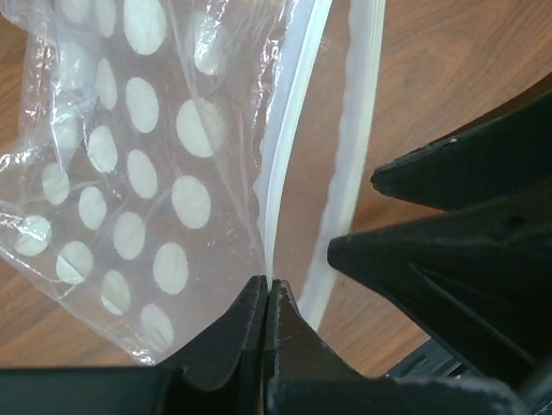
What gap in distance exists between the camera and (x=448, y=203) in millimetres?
175

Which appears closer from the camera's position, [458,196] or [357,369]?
[458,196]

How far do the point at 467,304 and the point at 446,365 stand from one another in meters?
0.232

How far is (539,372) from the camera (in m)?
0.110

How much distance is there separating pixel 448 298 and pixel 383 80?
0.229 m

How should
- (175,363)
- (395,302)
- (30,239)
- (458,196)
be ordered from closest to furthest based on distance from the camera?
(175,363) → (395,302) → (458,196) → (30,239)

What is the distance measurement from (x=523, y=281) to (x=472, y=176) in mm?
65

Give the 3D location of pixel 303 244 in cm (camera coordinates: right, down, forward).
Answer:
(2.1, 2.8, 31.7)

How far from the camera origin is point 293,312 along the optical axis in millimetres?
113

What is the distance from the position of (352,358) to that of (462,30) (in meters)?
0.267

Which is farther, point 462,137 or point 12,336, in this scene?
point 12,336

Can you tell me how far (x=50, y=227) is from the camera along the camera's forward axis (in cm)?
30.5

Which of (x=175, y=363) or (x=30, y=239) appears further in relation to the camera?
(x=30, y=239)

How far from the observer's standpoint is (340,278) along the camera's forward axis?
12.58 inches

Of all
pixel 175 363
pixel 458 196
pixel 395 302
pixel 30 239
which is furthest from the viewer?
pixel 30 239

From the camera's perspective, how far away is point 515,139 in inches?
5.70

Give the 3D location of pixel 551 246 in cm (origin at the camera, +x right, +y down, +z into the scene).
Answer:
(6.1, 0.9, 8.9)

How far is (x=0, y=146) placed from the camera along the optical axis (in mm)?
317

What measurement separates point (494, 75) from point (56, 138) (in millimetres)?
331

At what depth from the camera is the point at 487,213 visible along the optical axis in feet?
0.359

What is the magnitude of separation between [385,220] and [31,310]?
27.6 cm

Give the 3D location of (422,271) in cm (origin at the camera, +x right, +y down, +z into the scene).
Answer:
(4.7, 2.0, 13.1)

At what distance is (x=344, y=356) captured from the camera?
32.0 cm
